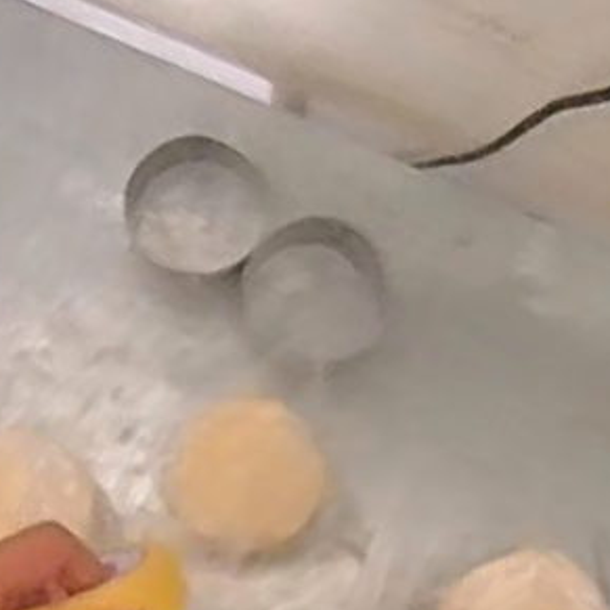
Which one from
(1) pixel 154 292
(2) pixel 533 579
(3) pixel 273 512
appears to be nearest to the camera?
(2) pixel 533 579

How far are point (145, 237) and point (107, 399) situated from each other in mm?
101

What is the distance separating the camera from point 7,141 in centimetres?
73.7

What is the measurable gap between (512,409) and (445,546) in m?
0.089

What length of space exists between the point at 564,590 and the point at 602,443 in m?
0.165

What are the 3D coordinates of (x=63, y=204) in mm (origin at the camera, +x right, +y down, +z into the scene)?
(-150, -62, 725)

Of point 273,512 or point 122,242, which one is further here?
point 122,242

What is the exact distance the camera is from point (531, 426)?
70.8 cm

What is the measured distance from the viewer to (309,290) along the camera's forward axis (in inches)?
28.03

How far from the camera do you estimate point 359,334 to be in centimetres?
71.3

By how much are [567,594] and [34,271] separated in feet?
1.154

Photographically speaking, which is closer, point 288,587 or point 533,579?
point 533,579

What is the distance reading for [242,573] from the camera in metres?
0.658

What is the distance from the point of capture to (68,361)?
69.1 cm

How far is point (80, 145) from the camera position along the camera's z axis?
2.420 feet

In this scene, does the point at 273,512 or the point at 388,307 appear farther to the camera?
the point at 388,307

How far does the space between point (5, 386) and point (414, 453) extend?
0.239 meters

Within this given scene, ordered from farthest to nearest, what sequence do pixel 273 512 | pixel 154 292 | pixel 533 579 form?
pixel 154 292, pixel 273 512, pixel 533 579

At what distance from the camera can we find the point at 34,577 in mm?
417

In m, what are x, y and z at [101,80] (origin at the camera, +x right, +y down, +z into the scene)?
(-0.130, -0.144, 0.745)

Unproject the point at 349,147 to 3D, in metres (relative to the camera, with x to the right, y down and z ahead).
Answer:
(0.028, -0.101, 0.761)

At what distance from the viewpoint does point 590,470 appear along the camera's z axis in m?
0.697

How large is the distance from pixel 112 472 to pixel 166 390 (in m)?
0.056
